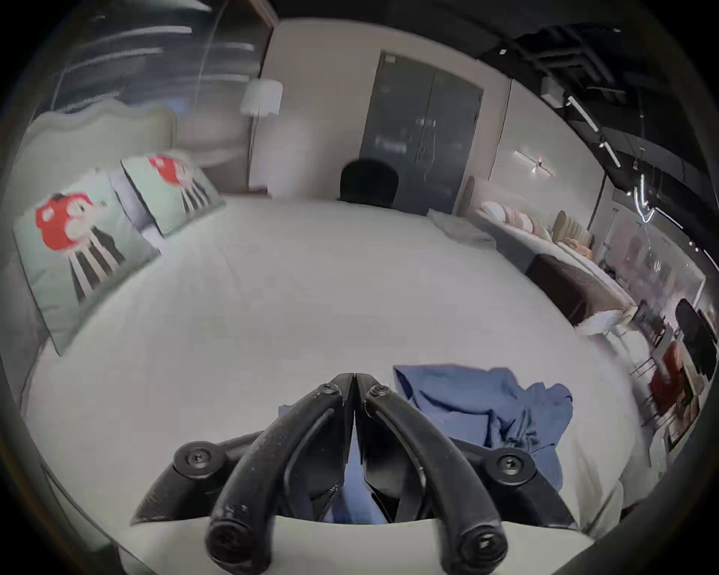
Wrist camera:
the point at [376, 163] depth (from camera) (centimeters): 164
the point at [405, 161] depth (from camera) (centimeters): 234
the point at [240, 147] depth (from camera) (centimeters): 176
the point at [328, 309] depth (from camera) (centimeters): 40
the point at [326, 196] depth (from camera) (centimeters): 249
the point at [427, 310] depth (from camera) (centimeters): 46
